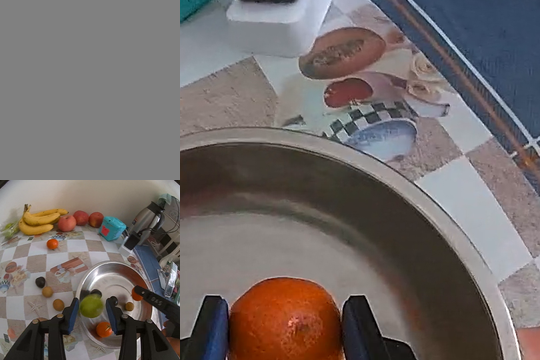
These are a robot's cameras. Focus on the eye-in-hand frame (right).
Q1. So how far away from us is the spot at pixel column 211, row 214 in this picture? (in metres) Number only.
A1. 0.189

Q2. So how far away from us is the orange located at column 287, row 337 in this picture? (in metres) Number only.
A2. 0.114

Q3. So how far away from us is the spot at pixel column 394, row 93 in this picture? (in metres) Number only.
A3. 0.222

